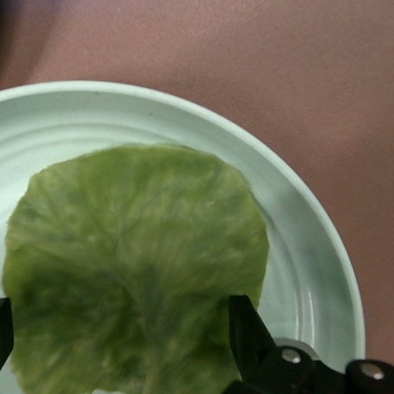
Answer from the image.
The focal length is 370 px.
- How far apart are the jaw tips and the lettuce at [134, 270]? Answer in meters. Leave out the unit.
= 0.037
